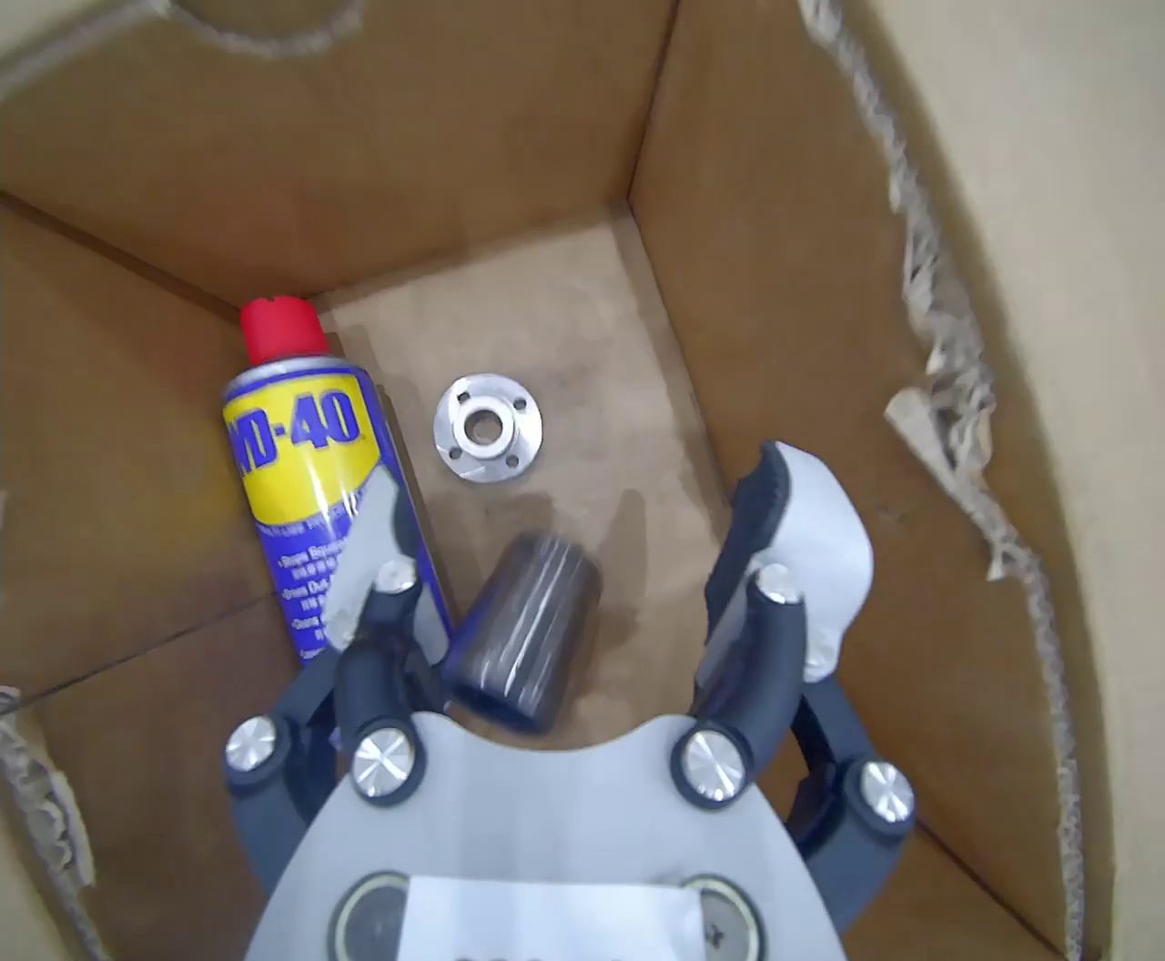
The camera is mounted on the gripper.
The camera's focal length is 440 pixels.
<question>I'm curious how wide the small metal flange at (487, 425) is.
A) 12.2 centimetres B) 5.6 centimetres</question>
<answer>B)</answer>
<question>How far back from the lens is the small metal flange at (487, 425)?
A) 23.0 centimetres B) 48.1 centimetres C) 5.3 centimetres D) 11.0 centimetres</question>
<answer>A)</answer>
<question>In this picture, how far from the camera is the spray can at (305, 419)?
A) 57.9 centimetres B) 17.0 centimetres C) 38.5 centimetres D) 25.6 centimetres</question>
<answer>B)</answer>
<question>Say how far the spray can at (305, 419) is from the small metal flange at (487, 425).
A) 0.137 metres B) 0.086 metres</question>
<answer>B)</answer>
